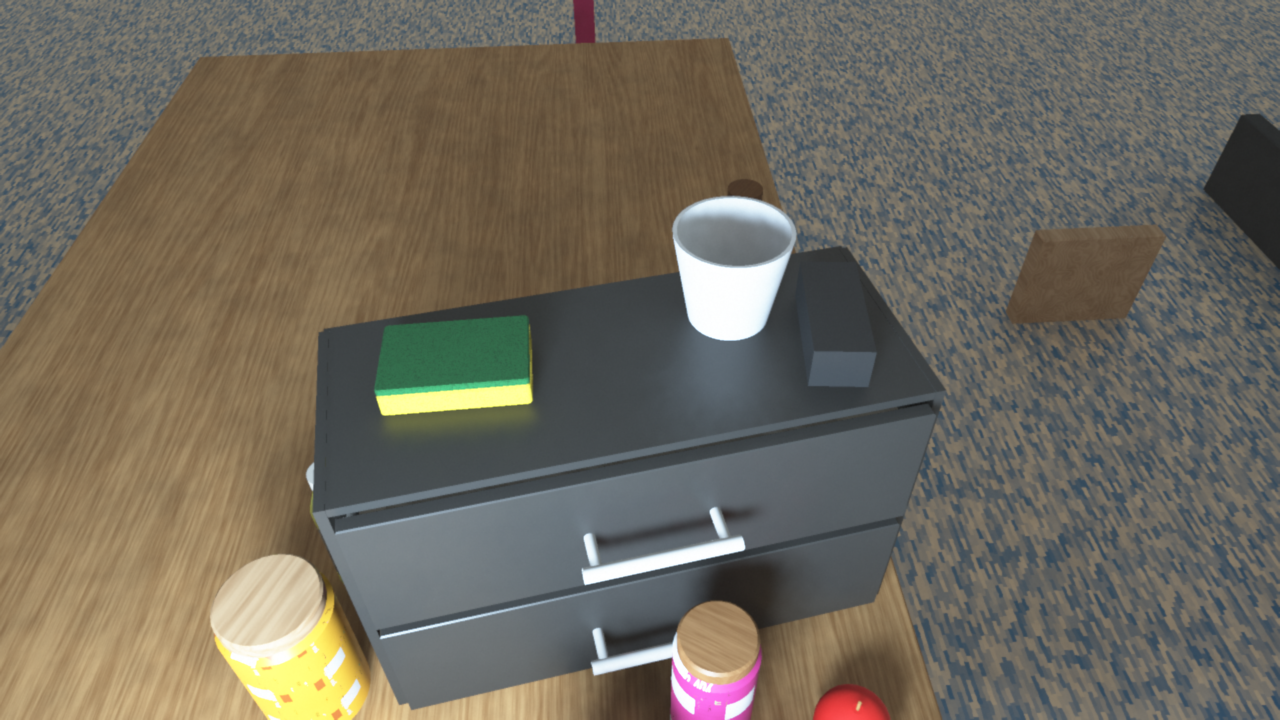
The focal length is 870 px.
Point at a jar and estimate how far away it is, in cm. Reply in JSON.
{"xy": [290, 640], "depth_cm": 61.5}
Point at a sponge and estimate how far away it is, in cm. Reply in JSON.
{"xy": [455, 365], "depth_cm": 60.0}
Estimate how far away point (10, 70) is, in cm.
357.1
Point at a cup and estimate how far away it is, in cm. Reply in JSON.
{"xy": [731, 242], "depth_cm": 67.1}
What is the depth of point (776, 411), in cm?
60.1
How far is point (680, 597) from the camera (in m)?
0.70
